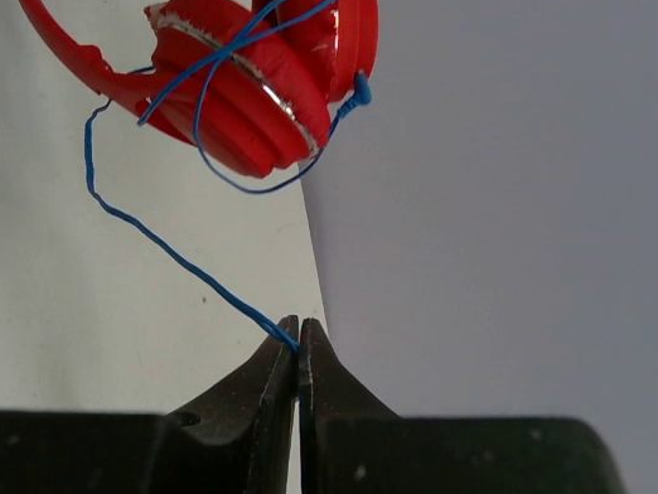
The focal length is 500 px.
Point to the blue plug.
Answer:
[359,91]

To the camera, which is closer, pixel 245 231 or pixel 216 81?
pixel 216 81

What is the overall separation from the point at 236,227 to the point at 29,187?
23.8 cm

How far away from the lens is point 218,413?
0.238 feet

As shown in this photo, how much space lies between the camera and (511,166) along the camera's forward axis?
0.560m

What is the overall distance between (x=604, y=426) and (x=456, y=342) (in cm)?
18.6

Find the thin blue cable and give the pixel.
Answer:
(187, 265)

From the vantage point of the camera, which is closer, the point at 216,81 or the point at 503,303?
the point at 216,81

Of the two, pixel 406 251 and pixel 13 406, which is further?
pixel 406 251

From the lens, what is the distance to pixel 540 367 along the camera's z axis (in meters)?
0.576

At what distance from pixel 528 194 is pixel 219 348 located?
1.274ft

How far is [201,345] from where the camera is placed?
1.767 ft

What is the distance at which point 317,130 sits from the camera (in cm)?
21.7

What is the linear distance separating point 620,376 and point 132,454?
0.610m

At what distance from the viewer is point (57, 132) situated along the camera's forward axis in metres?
0.437

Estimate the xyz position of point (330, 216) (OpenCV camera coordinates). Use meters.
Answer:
(0.002, -0.043, 0.711)

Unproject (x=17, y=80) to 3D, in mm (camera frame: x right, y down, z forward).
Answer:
(-264, -141, 415)

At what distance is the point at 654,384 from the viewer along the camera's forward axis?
1.679 feet

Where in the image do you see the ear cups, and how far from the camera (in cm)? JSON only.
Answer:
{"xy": [250, 87], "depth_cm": 19.9}

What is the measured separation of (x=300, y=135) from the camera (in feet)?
0.701
